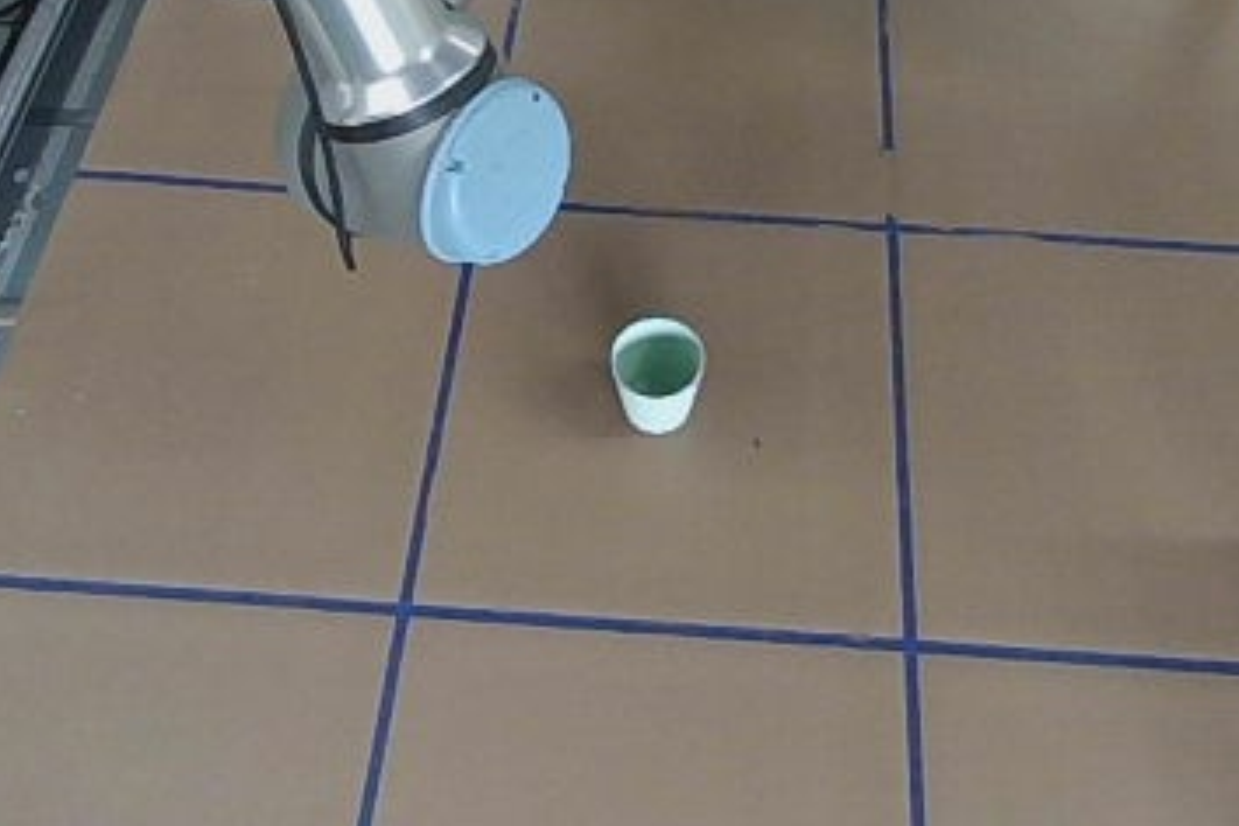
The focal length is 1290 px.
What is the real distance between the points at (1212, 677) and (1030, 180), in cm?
48.9
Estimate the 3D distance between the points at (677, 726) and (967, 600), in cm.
25.2
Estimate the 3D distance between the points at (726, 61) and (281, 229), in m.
0.483
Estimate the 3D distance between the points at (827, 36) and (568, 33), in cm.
27.6
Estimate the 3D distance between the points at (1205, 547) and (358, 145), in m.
0.754
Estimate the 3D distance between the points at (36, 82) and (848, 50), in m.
1.664
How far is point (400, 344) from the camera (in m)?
1.161
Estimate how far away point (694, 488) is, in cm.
108.4
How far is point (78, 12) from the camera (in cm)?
250.6
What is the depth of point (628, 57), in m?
1.365
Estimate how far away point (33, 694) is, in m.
0.986
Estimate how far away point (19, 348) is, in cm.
115.3
